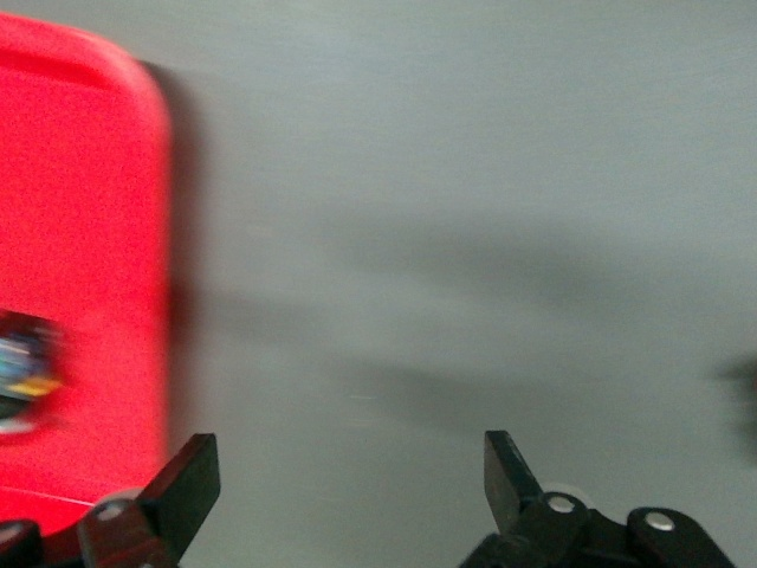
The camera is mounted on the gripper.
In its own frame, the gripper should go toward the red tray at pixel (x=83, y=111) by 6 inches to the left and 6 inches up.
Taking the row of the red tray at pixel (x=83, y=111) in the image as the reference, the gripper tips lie below it.
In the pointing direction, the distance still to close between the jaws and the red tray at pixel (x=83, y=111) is 3 inches.
